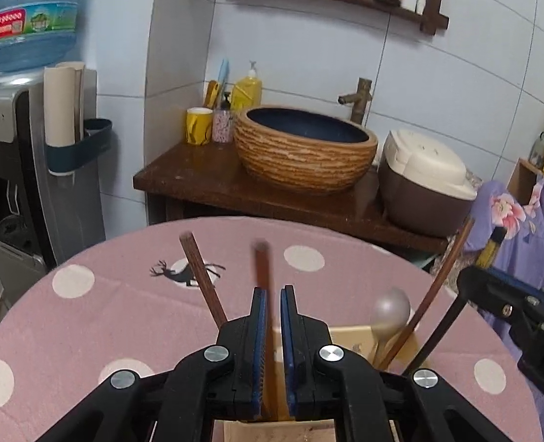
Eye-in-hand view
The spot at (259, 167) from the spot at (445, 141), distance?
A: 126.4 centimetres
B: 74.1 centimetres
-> B
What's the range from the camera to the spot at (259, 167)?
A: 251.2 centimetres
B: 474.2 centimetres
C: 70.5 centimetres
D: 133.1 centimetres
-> C
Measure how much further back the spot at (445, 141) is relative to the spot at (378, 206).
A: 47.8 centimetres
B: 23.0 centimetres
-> B
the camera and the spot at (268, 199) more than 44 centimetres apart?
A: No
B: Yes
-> B
